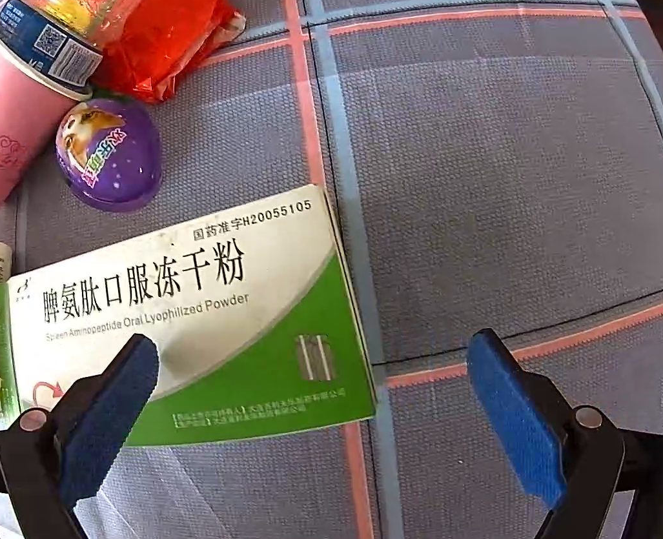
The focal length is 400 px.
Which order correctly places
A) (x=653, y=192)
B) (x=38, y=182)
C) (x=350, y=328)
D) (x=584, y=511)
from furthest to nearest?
(x=38, y=182) → (x=653, y=192) → (x=350, y=328) → (x=584, y=511)

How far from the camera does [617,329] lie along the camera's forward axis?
13.0 centimetres

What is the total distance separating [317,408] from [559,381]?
3.72 inches

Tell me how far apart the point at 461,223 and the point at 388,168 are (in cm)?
3.4

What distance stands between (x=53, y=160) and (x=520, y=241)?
223mm

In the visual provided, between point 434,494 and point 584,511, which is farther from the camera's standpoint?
point 434,494

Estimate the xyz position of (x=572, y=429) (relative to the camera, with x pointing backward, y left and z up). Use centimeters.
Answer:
(-6.9, -5.1, -3.5)

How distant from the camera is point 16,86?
4.47 inches

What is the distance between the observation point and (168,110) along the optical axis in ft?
0.521

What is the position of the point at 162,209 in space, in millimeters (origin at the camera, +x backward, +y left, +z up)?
(-154, 71, 24)

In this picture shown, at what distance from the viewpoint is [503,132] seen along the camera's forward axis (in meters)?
0.141

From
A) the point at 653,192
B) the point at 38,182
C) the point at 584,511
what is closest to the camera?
the point at 584,511

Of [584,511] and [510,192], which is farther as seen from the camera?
[510,192]

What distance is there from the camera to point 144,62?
0.151 meters

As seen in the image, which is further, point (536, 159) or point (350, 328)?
point (536, 159)

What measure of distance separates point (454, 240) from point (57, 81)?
178 mm

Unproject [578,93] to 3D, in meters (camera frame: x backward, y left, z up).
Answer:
(-0.138, -0.110, 0.074)

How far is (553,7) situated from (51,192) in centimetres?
27.2

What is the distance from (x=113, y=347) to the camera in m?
0.116

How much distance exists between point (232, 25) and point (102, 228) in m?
0.112

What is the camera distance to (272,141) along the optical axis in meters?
0.152

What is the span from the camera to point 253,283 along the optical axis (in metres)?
0.113

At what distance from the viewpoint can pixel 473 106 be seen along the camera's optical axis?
0.144m
